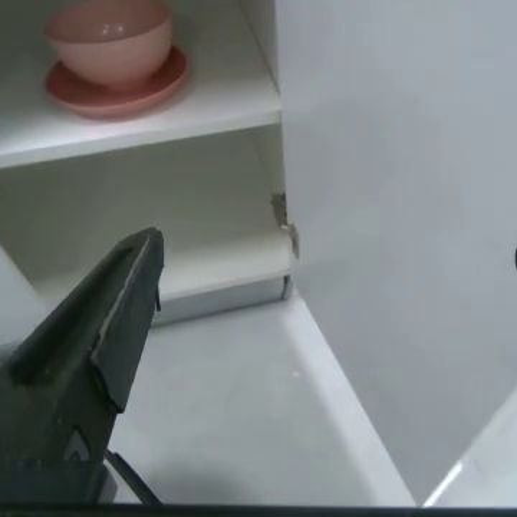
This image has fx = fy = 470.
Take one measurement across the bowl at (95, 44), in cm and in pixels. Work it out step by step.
True span ≈ 12.3 cm
Edges: (50, 44), (170, 44)
Span in the image = 170 - 50 = 120 px
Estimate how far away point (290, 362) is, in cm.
78.8
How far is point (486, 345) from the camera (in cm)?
32.7
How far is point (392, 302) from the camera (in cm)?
44.2
